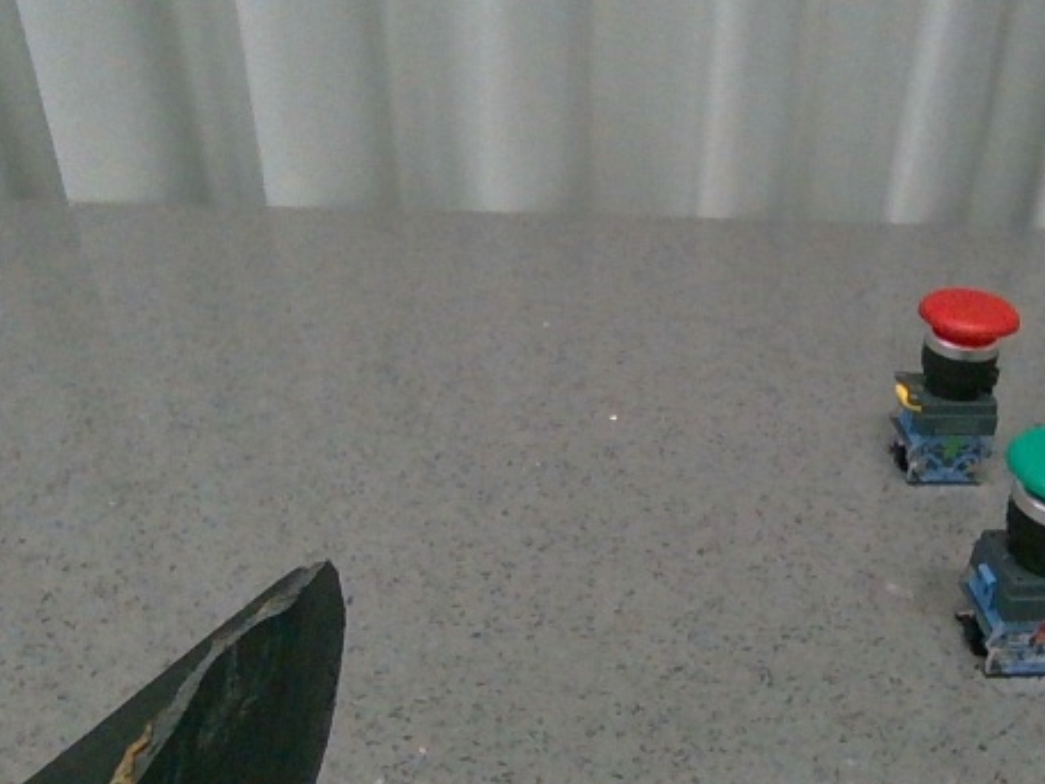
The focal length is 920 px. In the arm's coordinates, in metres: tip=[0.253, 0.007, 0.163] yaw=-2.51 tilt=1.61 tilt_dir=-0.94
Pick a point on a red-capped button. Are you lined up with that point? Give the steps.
Red-capped button: at (956, 386)
Going straight down, the gripper lands: below the picture
Gap right in the picture: about 0.129 m
Gap up in the picture: about 0.244 m
Picture right, in the arm's axes = (cos(yaw), sin(yaw)) = (cos(-2.51), sin(-2.51)) = (-0.807, -0.590)
Picture up, in the arm's axes = (-sin(yaw), cos(yaw)) = (0.590, -0.807)
Move = gap right * picture right + gap up * picture up = 0.129 * (-0.807, -0.590) + 0.244 * (0.590, -0.807) = (0.040, -0.273) m
New position = tip + move = (0.253, 0.007) + (0.040, -0.273) = (0.293, -0.266) m
Distance to move = sqrt(0.040^2 + (-0.273)^2) = 0.276 m
Lined up (within 0.02 m)? 0.276 >= 0.02, so no
